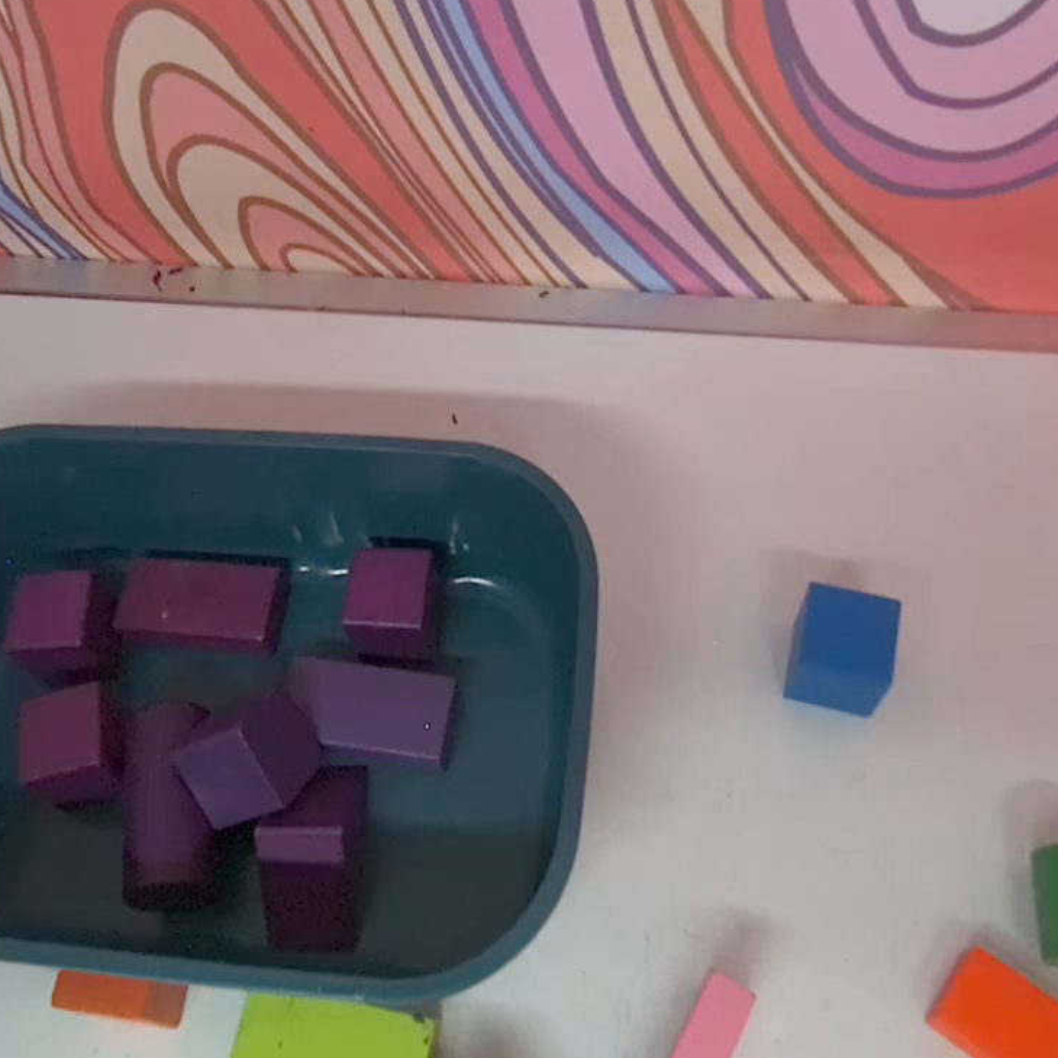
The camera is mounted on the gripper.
**Question:** In the camera image, which way should you not move to go from the purple wooden bar located at (171,841) toward the cube located at (847,623), left or right?
**Answer:** left

**Question:** Does a tool sliding straight from the cube located at (847,623) to the purple wooden bar located at (171,841) move toward the image's left edge?
**Answer:** yes

**Question:** When handing tools across in bottom-to-top image order, which of the purple brick located at (209,606) or the purple wooden bar located at (171,841) passes over first?
**Answer:** the purple wooden bar

